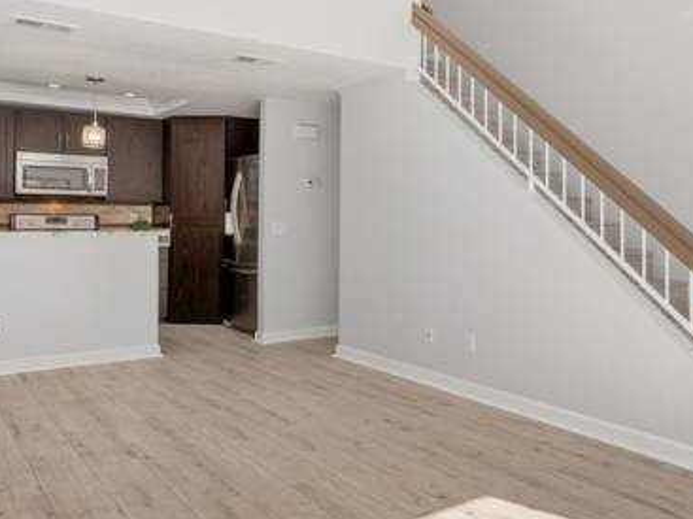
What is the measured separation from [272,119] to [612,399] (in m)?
4.60

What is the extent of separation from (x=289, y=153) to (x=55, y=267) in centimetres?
235

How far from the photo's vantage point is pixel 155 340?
6564mm

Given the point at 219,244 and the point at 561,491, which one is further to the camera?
the point at 219,244

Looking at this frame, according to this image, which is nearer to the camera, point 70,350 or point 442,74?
point 442,74

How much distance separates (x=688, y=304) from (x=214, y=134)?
6.05 metres

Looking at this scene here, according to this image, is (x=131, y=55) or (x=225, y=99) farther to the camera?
(x=225, y=99)

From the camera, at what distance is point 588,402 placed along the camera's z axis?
3.89m

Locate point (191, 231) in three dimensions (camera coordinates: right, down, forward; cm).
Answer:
(-172, -36, 846)

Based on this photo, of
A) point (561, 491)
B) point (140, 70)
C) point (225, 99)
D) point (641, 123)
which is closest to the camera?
point (561, 491)

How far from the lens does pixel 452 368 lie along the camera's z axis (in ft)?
16.3

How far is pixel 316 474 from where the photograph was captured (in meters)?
3.48

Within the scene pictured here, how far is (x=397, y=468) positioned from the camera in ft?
11.5

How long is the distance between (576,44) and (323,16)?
6.99 feet

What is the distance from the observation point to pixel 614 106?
5.00 metres

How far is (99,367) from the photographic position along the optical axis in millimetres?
6115

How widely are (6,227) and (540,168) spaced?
6.11m

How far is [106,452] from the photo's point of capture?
3.96 meters

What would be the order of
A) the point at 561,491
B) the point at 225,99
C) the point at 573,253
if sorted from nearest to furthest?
1. the point at 561,491
2. the point at 573,253
3. the point at 225,99

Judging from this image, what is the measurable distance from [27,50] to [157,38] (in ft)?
3.96

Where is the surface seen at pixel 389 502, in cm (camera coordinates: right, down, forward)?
(21, 106, 310)

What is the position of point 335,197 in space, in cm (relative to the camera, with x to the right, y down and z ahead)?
(-7, -68, 745)

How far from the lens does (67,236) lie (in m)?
6.16
